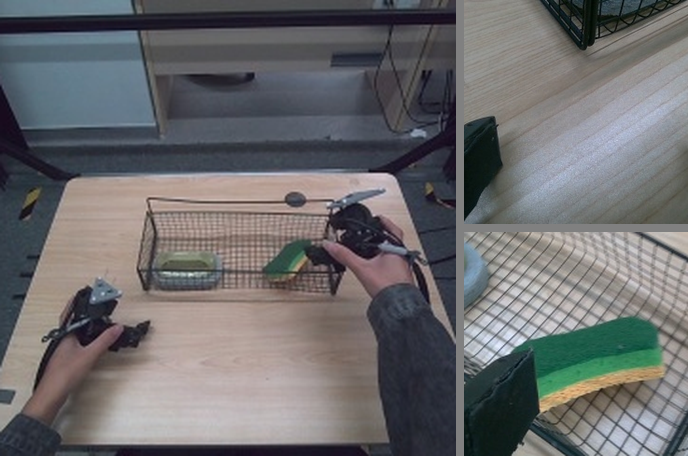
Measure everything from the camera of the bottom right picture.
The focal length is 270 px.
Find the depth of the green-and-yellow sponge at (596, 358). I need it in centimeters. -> 16.6 centimeters
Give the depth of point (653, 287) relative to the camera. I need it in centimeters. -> 25.6 centimeters
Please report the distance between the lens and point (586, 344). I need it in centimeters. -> 17.5 centimeters
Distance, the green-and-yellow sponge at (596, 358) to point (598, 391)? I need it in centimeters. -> 6.2 centimeters
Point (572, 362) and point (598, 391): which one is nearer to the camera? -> point (572, 362)
